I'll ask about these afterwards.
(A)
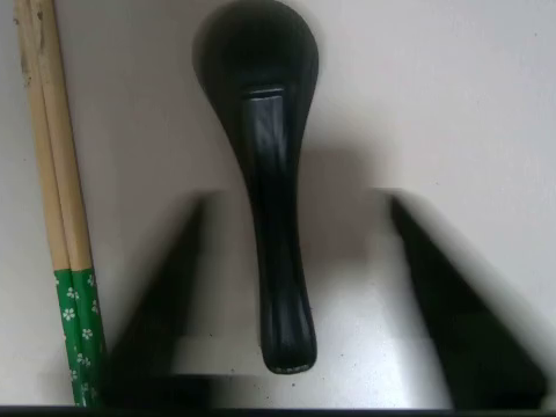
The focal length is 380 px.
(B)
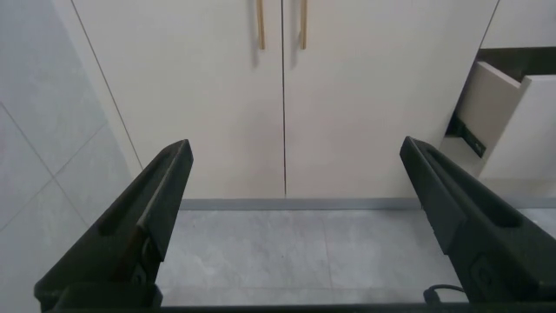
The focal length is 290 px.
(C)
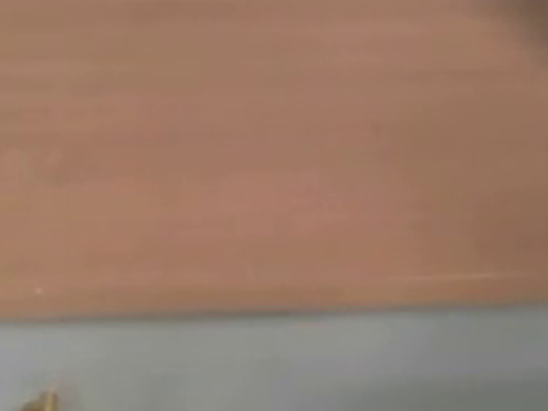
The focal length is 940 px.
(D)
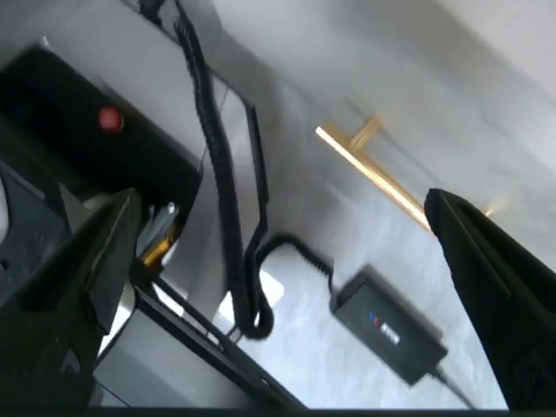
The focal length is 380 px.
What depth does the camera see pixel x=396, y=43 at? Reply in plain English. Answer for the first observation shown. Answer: The z-distance from the camera to pixel x=396, y=43 is 6.0 inches.
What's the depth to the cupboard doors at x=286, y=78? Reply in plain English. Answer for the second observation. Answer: The range from the camera to the cupboard doors at x=286, y=78 is 23.5 inches.
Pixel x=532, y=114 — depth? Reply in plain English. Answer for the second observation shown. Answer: From the lens, pixel x=532, y=114 is about 18.8 inches away.
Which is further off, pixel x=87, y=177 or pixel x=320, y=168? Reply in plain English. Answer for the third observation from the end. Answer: Between pixel x=87, y=177 and pixel x=320, y=168, the object deeper in the scene is pixel x=320, y=168.
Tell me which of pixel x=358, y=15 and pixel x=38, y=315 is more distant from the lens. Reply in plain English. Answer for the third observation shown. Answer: Of pixel x=358, y=15 and pixel x=38, y=315, the one sitting further away is pixel x=358, y=15.
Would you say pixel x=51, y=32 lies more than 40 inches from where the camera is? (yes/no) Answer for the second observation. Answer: no
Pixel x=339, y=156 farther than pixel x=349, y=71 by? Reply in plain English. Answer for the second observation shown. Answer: The distance from the camera to pixel x=339, y=156 minus the distance to pixel x=349, y=71 comes out to 5.8 inches.
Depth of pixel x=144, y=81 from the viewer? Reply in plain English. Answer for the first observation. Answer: The image puts pixel x=144, y=81 at a depth of 6.1 inches.
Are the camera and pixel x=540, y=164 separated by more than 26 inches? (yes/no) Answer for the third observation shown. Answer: no
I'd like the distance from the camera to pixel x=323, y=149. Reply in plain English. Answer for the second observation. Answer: The camera sees pixel x=323, y=149 at a depth of 28.2 inches.
